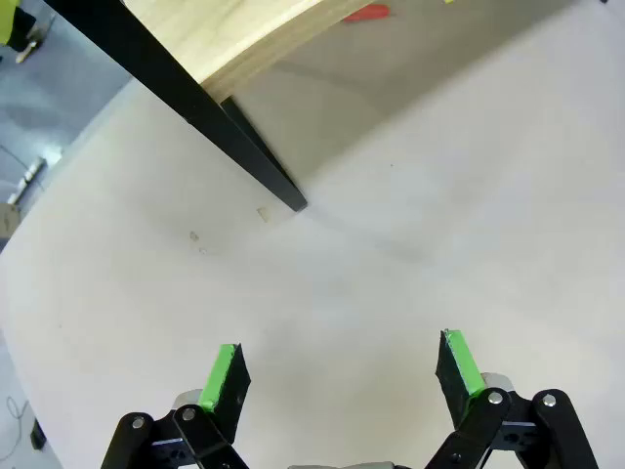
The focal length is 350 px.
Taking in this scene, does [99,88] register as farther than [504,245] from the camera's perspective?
Yes

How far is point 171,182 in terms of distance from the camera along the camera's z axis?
277 mm

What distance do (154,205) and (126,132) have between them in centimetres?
8.9

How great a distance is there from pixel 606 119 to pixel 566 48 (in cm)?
7.5

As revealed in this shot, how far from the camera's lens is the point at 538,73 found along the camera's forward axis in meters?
0.231

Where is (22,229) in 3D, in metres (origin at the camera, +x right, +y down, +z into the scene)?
(-0.345, -0.013, 0.315)

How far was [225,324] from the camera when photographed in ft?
0.833

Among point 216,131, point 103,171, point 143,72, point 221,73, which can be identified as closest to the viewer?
point 143,72

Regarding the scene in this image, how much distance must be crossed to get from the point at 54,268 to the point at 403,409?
1.151 ft

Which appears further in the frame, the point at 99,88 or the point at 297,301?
the point at 99,88

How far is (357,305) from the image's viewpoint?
0.781ft

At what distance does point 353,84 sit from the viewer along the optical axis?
259 mm

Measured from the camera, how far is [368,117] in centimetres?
25.3

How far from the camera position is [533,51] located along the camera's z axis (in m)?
0.234

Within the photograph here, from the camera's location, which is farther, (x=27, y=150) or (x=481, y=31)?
(x=27, y=150)

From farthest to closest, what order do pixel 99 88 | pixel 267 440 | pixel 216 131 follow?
pixel 99 88
pixel 267 440
pixel 216 131

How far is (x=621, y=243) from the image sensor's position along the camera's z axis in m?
0.203

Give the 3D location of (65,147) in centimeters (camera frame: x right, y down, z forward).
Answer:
(-131.0, -49.0, 148.7)

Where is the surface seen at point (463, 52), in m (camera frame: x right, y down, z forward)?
(0.121, -0.155, 0.246)

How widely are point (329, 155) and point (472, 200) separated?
0.108 m

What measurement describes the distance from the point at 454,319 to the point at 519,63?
214 mm

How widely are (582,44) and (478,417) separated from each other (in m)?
0.341

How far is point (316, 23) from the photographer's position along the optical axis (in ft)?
0.338
